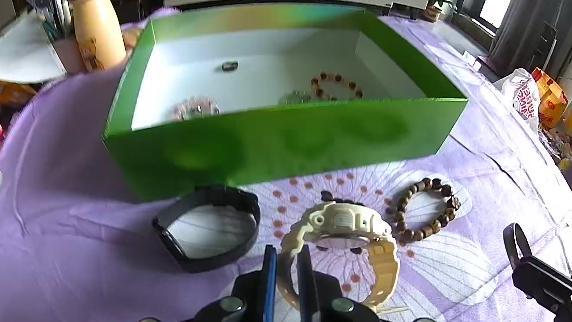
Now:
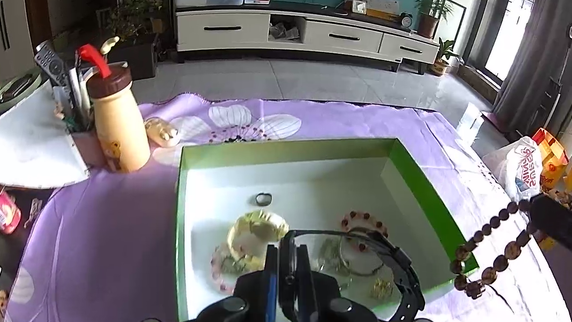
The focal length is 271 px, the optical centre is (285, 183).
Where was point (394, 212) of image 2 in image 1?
[371, 79]
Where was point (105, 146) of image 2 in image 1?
[82, 46]
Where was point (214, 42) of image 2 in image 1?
out of view
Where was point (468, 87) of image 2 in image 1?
[463, 34]
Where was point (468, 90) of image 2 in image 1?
[463, 36]
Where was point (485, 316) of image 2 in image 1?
[493, 189]
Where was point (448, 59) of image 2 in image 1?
[441, 6]
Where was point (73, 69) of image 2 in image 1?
out of view
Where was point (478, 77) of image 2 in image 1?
[472, 25]
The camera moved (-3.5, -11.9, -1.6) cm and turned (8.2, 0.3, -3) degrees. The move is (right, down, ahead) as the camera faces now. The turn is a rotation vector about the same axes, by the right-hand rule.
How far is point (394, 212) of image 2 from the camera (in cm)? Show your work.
Same point in image 1: (371, 79)
Lens distortion: too large to triangulate
Depth ≈ 34.5 cm
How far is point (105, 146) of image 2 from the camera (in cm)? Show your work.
Same point in image 1: (82, 46)
Lens distortion: too large to triangulate
Depth ≈ 30.6 cm
